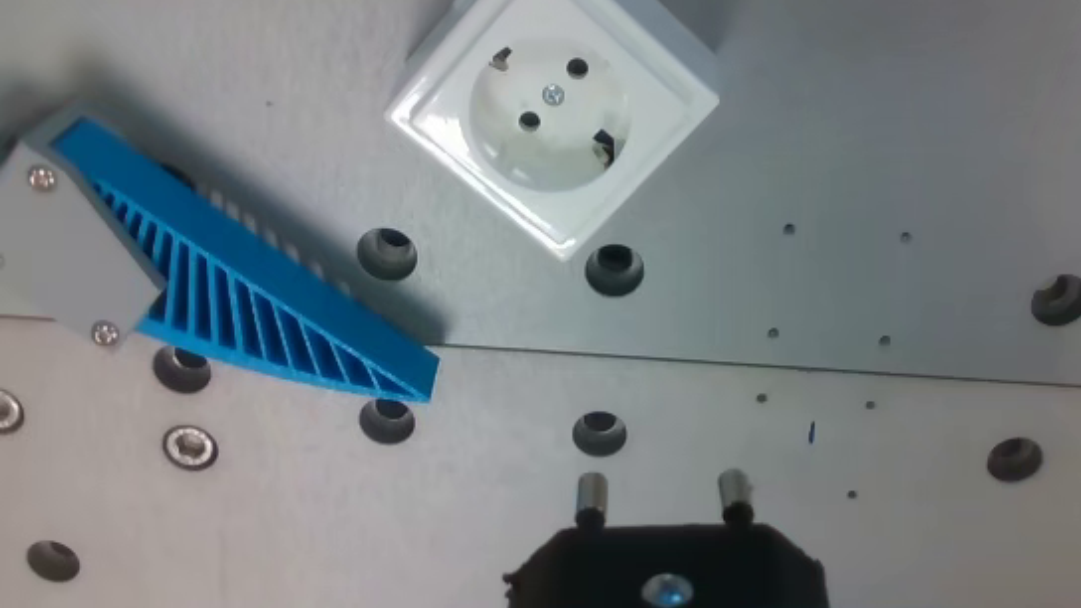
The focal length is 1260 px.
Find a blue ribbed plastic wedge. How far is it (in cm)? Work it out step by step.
Location: (241, 304)
Edges: (187, 349), (261, 241)
Size in the image = √((261 - 187)² + (349 - 241)²) = 131 px
Physical size ≈ 3.6 cm
Distance from the camera = focal length · physical size / size in the image = 1260 · 3.6 / 131 = 34.6 cm
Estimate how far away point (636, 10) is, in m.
0.304
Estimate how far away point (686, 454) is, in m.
0.413
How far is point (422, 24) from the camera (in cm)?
34.0
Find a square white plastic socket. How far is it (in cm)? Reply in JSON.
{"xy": [559, 80], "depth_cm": 31.4}
